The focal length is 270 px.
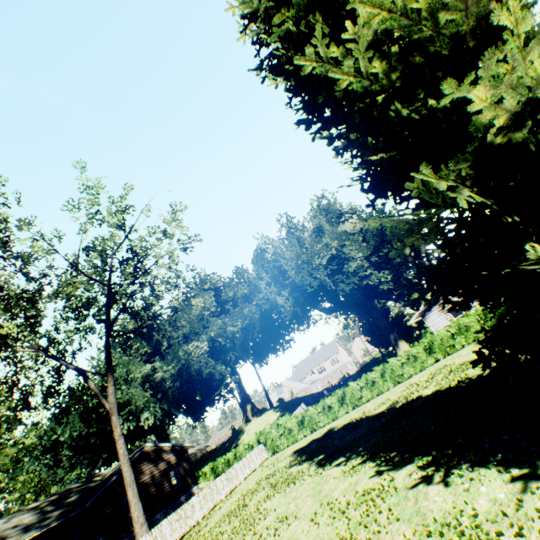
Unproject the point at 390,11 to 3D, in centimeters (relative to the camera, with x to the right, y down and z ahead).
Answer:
(274, -590, 616)

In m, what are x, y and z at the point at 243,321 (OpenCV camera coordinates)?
(-4.54, 8.87, 46.16)

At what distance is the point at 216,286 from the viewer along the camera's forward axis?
52.2 m

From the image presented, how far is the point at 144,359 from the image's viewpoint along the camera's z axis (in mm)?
39438

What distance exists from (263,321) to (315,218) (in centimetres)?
1924

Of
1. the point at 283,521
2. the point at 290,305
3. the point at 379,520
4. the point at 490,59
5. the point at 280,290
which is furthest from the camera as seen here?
the point at 280,290

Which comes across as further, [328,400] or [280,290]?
[280,290]

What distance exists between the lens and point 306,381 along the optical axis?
253ft

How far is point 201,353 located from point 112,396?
20.6 meters

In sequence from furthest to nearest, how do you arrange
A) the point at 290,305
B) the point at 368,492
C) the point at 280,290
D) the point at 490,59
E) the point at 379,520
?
the point at 280,290, the point at 290,305, the point at 368,492, the point at 379,520, the point at 490,59

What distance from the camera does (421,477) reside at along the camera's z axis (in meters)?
7.04

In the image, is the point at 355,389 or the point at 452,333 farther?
the point at 355,389

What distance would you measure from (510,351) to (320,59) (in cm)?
1029

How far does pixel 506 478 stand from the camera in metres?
5.25

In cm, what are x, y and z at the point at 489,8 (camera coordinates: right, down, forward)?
(483, -574, 593)

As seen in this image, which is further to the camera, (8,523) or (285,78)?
(8,523)

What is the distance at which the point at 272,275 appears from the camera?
38062 millimetres

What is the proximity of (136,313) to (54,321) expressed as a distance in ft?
20.4

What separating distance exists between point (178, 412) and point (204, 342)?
9.39 meters

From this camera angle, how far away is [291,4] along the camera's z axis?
9.45 meters

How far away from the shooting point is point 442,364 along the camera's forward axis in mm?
19406

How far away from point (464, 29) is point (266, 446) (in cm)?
3048

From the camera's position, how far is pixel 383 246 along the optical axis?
33.1 meters
